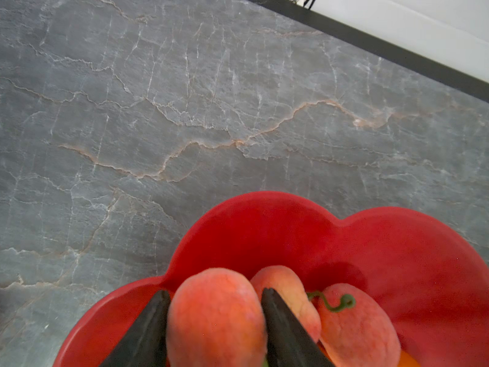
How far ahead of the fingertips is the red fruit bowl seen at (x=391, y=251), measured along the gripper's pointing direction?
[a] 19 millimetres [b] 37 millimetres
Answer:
a
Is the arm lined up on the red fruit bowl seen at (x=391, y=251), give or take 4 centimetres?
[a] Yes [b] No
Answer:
b
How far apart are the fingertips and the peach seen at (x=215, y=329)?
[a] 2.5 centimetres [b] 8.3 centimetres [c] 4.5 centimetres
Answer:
a
